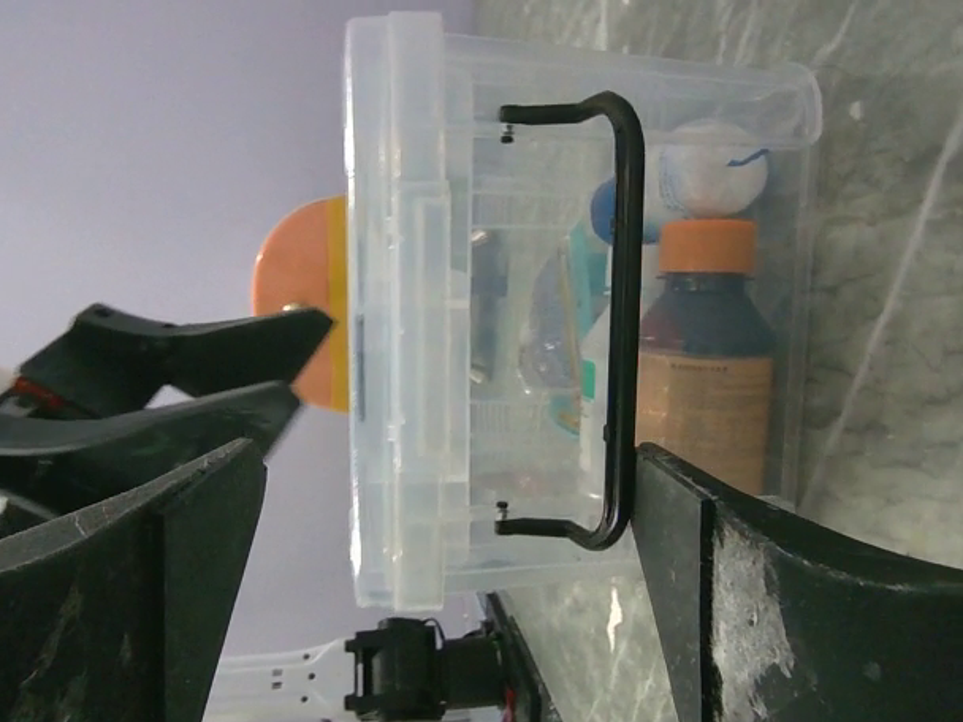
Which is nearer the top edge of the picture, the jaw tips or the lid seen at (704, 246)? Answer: The lid seen at (704, 246).
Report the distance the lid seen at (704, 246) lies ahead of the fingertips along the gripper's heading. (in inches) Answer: Approx. 2.7 inches.
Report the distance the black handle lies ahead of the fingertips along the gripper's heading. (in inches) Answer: Approx. 0.5 inches.
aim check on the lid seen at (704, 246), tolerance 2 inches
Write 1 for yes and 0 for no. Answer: 0
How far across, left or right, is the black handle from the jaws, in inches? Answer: Right: 1.4 inches.
